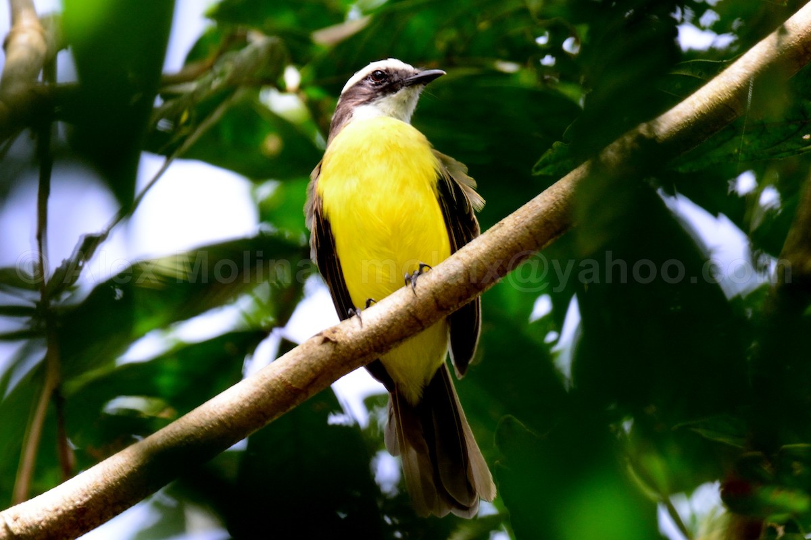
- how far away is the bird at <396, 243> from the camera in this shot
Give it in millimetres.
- 446 millimetres
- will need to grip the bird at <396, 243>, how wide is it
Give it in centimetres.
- 5.6 centimetres
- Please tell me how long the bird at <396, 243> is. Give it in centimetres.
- 16.0 centimetres
